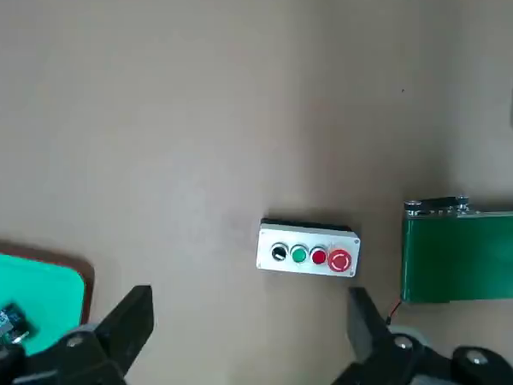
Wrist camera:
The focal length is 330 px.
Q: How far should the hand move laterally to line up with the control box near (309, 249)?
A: Close to 6.7 centimeters to the right.
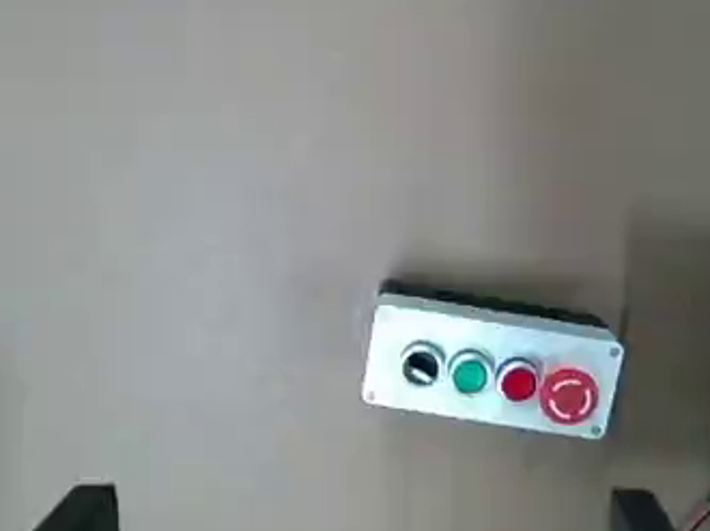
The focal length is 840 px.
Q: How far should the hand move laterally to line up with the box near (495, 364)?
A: Close to 5.6 centimeters to the right.
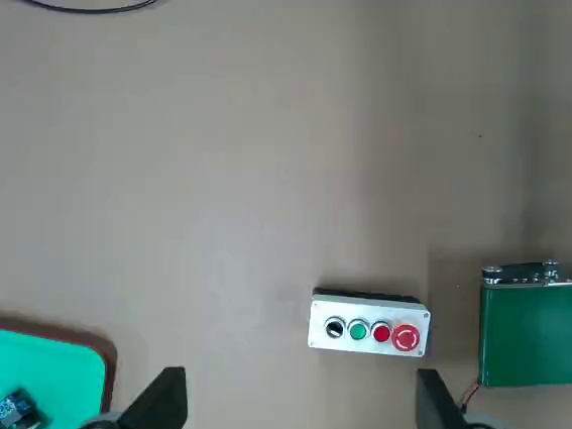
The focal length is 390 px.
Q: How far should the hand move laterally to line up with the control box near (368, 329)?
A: Close to 6.4 centimeters to the right.
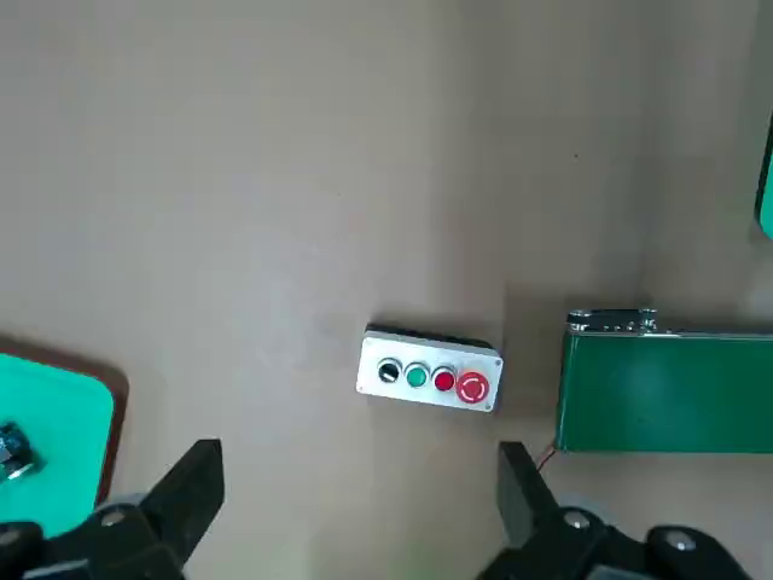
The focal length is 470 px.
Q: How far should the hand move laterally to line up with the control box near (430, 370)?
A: Close to 5.2 centimeters to the right.
